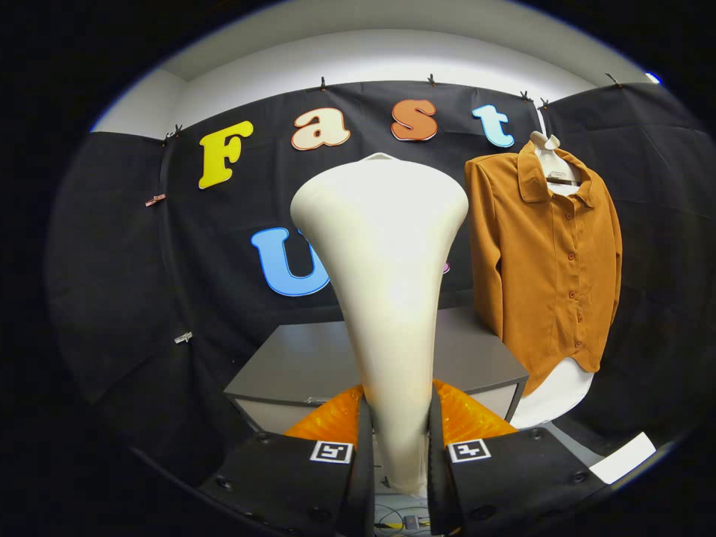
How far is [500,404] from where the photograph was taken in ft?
0.971

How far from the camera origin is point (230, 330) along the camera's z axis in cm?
99.9

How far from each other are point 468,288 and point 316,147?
2.982ft

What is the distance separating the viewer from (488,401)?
0.965ft

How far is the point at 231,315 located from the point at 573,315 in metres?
1.221

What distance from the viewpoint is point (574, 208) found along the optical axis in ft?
1.126

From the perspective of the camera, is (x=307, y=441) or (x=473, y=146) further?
(x=473, y=146)

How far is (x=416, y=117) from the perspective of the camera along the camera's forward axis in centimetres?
83.5

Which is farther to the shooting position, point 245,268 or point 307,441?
point 245,268

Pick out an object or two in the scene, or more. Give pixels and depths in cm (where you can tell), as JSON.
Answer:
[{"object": "rust-brown button-front shirt", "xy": [550, 261], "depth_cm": 38.2}, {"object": "grey table", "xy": [306, 359], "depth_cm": 45.9}, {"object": "hanger", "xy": [553, 160]}, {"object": "cream-white garment steamer", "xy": [381, 298], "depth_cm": 9.5}]

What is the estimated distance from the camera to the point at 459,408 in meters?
0.089

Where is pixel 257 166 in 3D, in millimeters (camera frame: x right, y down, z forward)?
(-425, -468, 856)

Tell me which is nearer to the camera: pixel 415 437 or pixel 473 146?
pixel 415 437

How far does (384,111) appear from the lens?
2.713 ft

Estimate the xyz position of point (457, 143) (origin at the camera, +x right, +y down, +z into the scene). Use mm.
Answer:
(398, -630, 862)

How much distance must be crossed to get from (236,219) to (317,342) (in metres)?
0.687

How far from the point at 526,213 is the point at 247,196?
94.3 centimetres

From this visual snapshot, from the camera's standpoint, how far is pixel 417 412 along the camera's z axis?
9.4 centimetres
